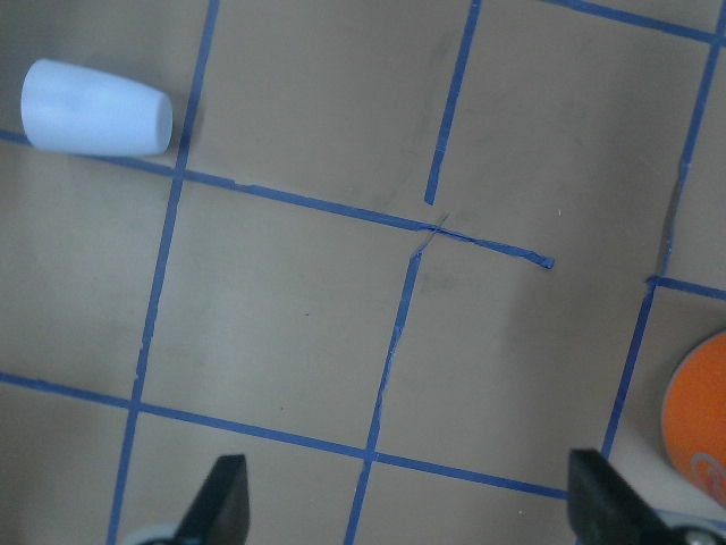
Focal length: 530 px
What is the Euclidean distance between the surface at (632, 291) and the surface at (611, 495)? It comes to 46.1 cm.
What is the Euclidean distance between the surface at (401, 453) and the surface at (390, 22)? It comes to 42.7 cm.
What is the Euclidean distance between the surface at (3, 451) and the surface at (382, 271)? It comes to 43.4 cm.
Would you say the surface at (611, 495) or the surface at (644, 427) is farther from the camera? The surface at (644, 427), I'd say.
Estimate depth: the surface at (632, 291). 52.8 cm, roughly.
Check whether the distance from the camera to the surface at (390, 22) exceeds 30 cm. yes
